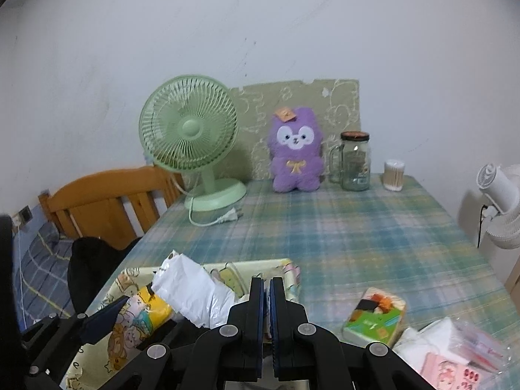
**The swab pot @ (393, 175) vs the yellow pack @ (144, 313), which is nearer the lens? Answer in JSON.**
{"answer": "yellow pack"}

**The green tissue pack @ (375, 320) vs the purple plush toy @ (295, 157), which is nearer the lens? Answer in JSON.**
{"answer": "green tissue pack"}

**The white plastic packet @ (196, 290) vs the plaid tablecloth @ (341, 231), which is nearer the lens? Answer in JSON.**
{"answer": "white plastic packet"}

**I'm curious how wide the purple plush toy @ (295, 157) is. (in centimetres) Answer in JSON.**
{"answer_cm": 12.8}

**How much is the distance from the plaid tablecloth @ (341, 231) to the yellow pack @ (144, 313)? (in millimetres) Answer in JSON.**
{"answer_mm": 350}

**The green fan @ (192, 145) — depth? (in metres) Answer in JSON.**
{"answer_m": 0.428}

